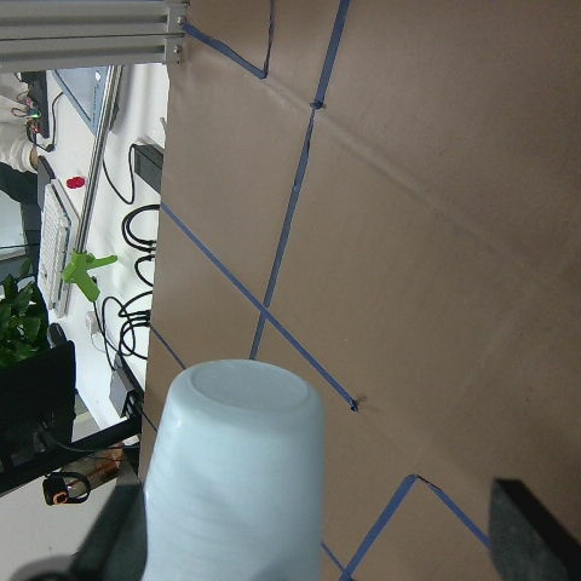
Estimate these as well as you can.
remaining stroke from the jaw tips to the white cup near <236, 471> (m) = 0.020
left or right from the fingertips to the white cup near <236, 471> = left
